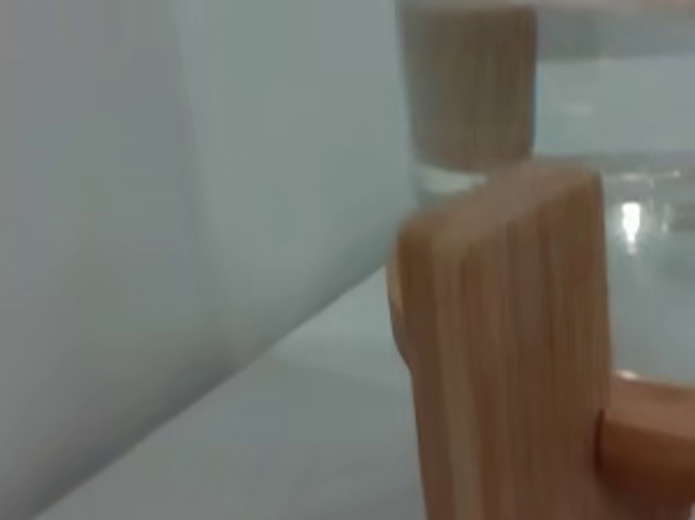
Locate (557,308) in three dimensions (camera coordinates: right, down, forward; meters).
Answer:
(0.032, 0.007, 0.214)

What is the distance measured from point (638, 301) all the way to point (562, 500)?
37 millimetres

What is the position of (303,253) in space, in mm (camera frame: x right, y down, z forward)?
(-16, -3, 506)

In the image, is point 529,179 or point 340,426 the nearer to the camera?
point 529,179

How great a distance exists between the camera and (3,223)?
387mm

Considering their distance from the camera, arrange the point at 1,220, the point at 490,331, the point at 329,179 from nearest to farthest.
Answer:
the point at 490,331 < the point at 1,220 < the point at 329,179

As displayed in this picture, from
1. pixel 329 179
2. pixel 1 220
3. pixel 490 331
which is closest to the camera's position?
pixel 490 331

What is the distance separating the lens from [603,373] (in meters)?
0.23

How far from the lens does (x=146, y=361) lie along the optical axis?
44.7cm

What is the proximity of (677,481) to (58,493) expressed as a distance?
24.9 cm

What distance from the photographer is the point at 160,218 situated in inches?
17.31

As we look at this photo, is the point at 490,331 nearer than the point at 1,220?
Yes

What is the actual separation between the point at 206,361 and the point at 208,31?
11.1 cm

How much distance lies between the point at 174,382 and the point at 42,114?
11.0cm

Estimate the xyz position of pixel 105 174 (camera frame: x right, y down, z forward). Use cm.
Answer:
(-7.2, -2.5, 41.6)

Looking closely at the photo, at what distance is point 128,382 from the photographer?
44.2 cm

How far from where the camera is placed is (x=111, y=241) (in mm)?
424

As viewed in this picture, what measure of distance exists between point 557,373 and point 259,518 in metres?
0.19

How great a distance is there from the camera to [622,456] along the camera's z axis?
226 millimetres

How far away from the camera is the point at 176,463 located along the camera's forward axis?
0.42 meters

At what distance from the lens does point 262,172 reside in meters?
0.48

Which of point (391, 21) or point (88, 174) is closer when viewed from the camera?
point (88, 174)

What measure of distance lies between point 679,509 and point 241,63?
0.25 m
